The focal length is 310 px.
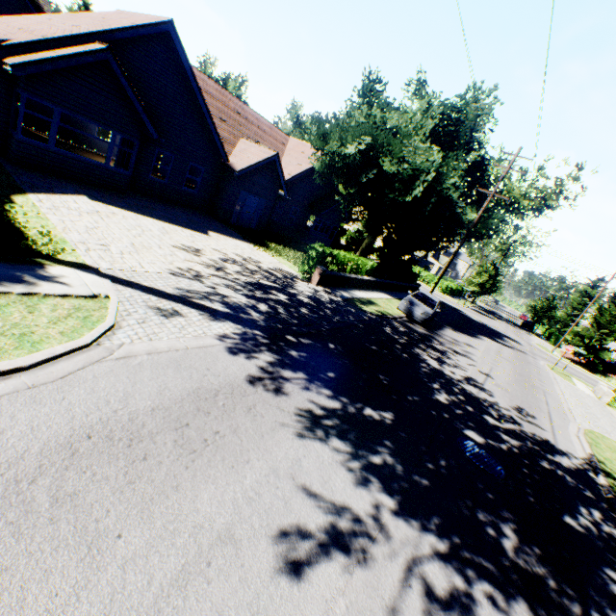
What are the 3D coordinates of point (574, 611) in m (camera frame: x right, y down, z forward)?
(3.95, 4.51, 4.57)

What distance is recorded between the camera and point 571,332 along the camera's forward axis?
38.6 metres

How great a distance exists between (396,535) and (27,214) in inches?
443

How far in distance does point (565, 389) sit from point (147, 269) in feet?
81.9

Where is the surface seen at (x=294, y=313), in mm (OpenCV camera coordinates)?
(-473, 180, 10445)

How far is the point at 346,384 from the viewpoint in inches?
304

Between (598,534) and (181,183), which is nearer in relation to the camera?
(598,534)

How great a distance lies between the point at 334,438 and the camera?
18.5 ft

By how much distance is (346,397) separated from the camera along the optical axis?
7.17m

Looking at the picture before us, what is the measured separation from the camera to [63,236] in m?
8.19

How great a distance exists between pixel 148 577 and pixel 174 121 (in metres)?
19.0

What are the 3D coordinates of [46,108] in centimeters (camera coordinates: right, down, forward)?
(-1661, -1270, 1958)

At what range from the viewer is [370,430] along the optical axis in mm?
6371

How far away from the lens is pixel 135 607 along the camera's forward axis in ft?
8.52

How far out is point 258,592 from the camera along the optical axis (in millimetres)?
3061

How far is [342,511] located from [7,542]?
11.8 ft

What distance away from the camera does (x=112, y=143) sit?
13742mm

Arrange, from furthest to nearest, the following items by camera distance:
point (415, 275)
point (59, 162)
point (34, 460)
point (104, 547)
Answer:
point (415, 275) → point (59, 162) → point (34, 460) → point (104, 547)

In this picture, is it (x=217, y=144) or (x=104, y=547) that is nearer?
(x=104, y=547)

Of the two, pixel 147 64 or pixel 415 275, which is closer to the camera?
pixel 147 64

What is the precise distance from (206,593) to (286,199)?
82.7ft

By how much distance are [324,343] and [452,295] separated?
44.8 meters

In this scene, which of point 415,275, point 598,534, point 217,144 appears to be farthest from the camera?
point 415,275
